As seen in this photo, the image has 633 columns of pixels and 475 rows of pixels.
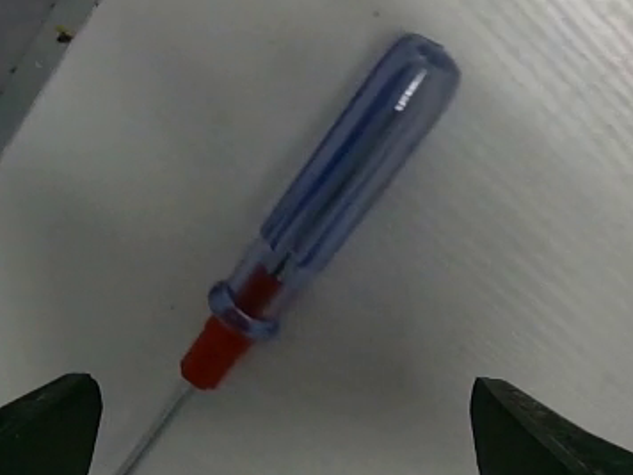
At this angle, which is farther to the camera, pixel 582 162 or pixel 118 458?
pixel 118 458

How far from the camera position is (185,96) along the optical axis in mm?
177

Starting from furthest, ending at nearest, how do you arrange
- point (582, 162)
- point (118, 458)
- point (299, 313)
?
1. point (118, 458)
2. point (299, 313)
3. point (582, 162)

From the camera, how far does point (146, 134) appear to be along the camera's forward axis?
181 millimetres

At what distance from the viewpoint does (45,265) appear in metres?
0.196

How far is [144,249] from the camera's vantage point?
19.1cm

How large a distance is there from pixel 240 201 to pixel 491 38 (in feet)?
0.235

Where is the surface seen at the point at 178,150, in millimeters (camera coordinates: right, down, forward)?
(-35, -22, 181)

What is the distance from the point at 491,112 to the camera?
0.553 feet

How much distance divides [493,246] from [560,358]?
0.037 meters

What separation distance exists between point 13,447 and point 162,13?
4.30 inches

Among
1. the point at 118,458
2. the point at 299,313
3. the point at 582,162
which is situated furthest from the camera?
the point at 118,458

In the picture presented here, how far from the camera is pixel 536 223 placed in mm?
174

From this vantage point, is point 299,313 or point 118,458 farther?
point 118,458

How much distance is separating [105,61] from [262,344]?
8.4 centimetres

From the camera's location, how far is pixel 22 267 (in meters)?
0.197

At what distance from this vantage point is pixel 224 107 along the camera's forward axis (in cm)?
17.6

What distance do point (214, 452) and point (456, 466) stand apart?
0.073m

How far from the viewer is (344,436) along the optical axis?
0.200 metres

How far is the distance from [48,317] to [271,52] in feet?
0.326

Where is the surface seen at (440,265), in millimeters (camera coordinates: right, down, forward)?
(32, 8, 181)

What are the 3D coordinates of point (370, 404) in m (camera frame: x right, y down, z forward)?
(0.015, 0.048, 0.195)
